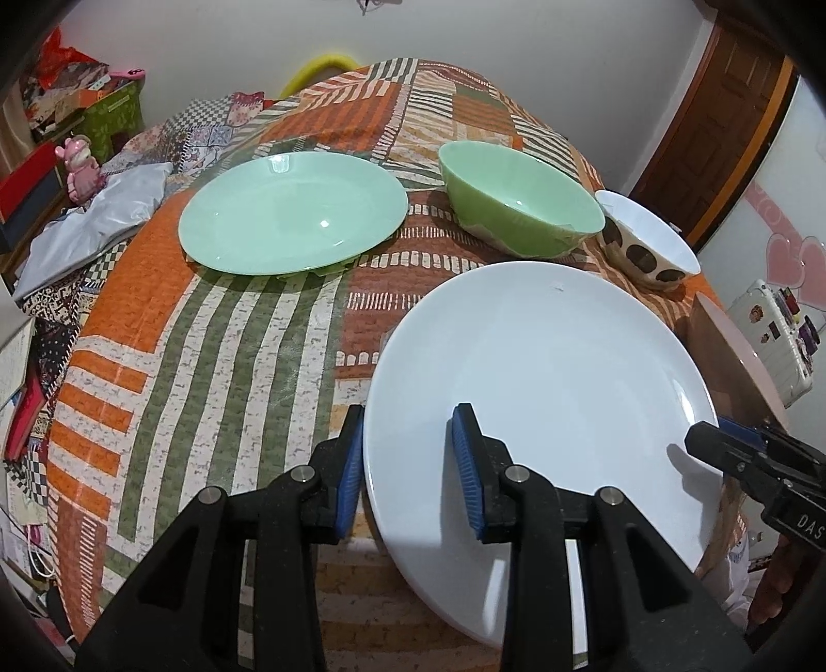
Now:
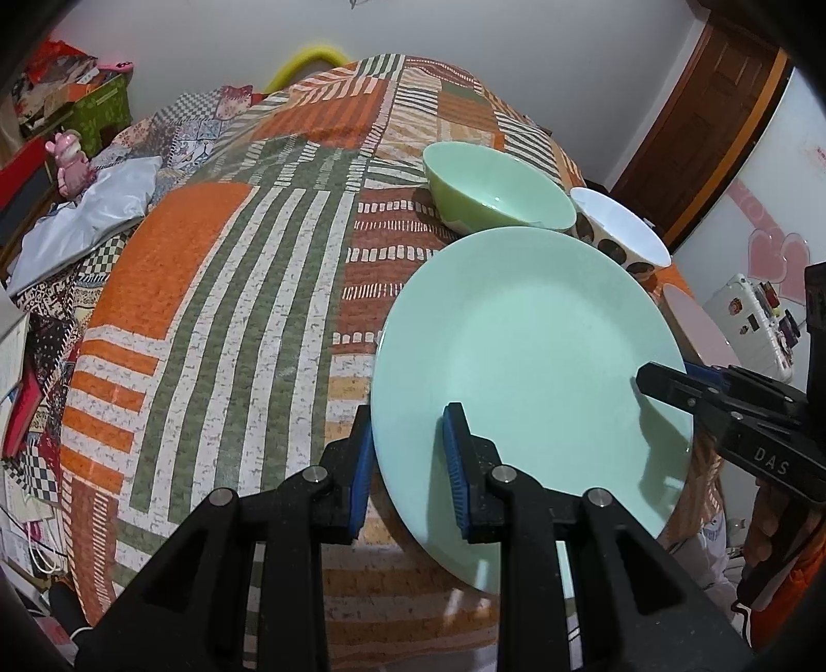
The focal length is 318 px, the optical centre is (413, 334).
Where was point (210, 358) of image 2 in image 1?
[201, 377]
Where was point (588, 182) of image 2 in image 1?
[607, 187]
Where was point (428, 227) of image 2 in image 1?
[445, 232]
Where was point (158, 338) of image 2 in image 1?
[147, 351]
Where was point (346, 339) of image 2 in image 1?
[351, 360]
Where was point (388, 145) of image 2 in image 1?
[402, 147]
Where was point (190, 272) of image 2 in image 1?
[185, 279]
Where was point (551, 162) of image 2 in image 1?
[571, 166]
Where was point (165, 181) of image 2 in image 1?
[174, 187]
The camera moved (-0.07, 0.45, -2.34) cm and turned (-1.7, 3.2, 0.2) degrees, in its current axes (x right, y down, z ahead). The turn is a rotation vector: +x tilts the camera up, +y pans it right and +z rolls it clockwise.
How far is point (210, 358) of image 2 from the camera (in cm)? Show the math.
In image 1: (201, 377)
Lens distortion: too large to triangulate
Depth ≈ 15.1 cm
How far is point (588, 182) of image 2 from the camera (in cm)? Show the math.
In image 1: (607, 187)
Lens distortion: too large to triangulate
Depth ≈ 193.9 cm
